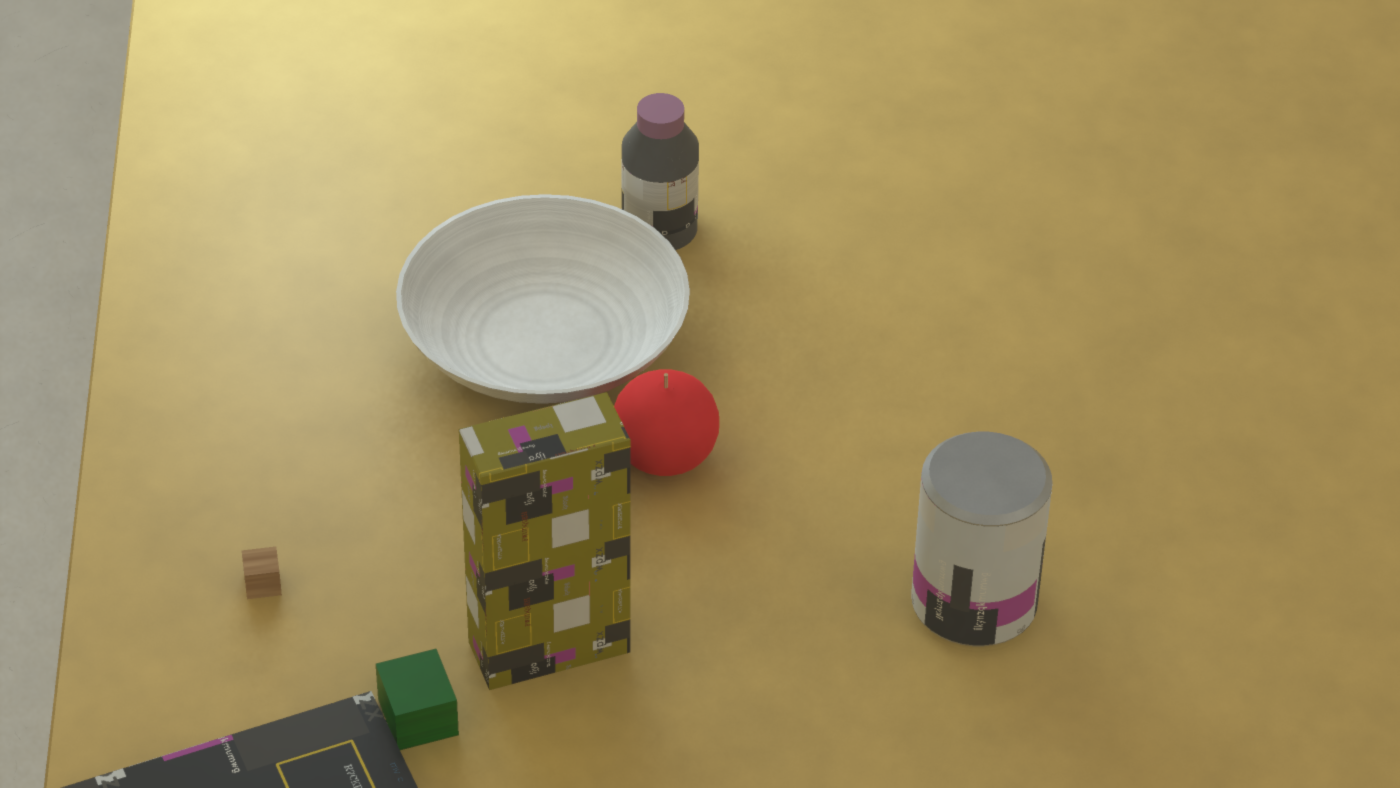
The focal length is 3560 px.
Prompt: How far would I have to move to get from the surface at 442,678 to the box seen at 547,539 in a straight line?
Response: 0.11 metres

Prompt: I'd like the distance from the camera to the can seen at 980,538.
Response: 2.00 metres

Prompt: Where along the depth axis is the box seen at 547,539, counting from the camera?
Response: 1.97 metres

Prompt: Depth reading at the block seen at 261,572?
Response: 2.07 metres

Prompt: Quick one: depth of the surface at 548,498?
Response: 1.94 metres

